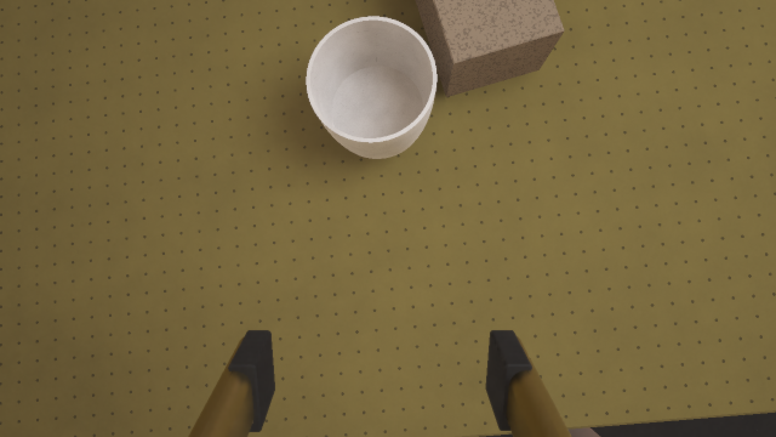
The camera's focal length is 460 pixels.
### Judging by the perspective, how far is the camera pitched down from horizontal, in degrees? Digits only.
83

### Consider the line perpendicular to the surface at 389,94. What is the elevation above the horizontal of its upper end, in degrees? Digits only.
90

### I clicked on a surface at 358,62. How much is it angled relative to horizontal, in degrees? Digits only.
82

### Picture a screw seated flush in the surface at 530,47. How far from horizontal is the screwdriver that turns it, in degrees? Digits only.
0

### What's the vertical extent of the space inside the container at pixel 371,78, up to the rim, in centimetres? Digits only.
5.7

